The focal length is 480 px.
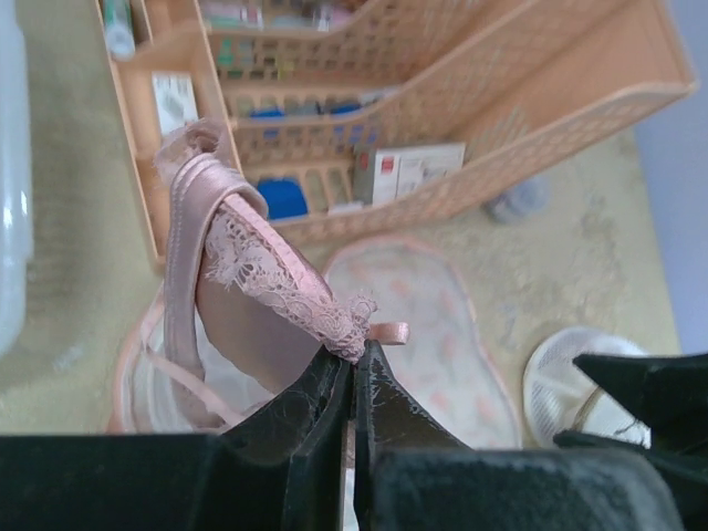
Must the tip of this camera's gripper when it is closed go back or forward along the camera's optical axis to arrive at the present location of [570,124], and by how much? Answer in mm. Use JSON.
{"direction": "forward", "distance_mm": 157}

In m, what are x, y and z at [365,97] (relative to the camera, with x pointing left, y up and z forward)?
(-0.013, 0.179, 0.512)

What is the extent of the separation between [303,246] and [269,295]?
1.014ft

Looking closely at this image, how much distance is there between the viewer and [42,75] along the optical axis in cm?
38.9

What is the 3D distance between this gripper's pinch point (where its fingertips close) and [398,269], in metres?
0.35

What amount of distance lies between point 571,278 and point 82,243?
54.8 cm

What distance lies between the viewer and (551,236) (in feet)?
2.01

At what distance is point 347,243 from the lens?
18.63 inches

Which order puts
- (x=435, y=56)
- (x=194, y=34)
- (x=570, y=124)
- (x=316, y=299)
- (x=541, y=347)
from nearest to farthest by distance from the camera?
(x=316, y=299) < (x=570, y=124) < (x=194, y=34) < (x=435, y=56) < (x=541, y=347)

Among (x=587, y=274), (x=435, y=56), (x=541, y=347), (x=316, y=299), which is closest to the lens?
(x=316, y=299)

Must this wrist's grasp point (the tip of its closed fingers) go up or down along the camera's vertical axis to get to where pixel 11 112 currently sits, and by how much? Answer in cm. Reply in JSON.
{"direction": "up", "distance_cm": 11.2}

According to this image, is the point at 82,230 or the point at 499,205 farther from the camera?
the point at 499,205

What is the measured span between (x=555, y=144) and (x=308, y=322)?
28.9 centimetres

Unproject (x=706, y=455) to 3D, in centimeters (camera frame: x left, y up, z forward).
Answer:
(-22.6, -12.2, 28.9)

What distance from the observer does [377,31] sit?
426 millimetres

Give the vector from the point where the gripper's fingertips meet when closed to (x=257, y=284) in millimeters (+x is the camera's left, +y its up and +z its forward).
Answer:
(30, 20, -2)

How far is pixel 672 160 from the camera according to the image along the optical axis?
742 mm

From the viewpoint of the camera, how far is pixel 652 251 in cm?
71.0

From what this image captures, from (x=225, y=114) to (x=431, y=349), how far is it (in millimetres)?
295

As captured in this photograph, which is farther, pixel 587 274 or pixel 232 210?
pixel 587 274

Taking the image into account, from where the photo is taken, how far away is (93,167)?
1.275 ft

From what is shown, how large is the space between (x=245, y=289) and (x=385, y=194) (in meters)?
0.33

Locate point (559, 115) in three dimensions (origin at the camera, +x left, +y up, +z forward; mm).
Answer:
(-175, 128, 397)

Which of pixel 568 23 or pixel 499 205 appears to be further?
pixel 499 205

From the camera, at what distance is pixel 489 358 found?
51.8cm

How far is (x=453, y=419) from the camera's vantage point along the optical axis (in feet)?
1.56

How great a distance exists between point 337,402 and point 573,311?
57.6 cm
